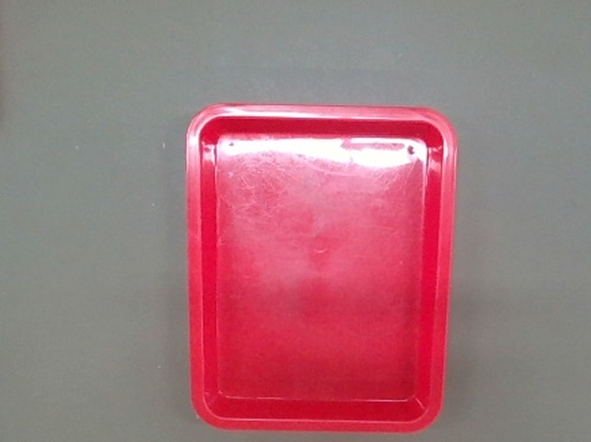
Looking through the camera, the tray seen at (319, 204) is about 54.9 cm away.
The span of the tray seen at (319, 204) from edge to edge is 26.4 cm.
